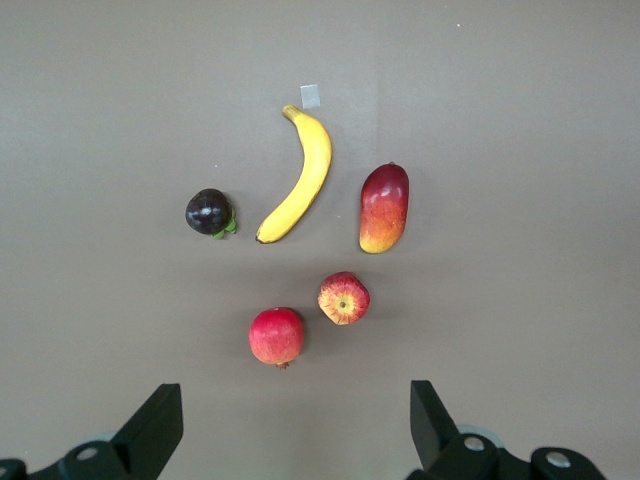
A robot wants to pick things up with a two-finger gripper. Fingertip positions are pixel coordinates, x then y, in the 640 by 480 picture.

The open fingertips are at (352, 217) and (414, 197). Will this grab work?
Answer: Yes

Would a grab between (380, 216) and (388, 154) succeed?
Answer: No

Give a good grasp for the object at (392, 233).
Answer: [[352, 208], [412, 208]]

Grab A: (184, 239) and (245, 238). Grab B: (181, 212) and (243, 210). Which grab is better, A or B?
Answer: B

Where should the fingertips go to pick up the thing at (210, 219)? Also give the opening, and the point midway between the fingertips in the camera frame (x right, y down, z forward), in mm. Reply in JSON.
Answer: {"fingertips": [[200, 182], [222, 240]], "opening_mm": 84, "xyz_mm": [-152, -44, 531]}

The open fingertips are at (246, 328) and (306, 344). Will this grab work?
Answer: Yes

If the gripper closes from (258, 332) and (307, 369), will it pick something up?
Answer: No

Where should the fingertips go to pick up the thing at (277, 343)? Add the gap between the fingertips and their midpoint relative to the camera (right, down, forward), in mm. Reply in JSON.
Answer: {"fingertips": [[245, 334], [308, 332]], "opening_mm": 90, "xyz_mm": [-65, 127, 552]}

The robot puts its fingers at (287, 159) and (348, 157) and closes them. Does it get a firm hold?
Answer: Yes

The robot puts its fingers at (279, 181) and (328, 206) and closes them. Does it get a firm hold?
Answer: Yes

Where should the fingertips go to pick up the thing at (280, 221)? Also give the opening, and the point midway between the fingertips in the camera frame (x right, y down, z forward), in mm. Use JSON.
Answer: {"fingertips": [[290, 178], [330, 188]], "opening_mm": 56, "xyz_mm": [-17, -84, 535]}

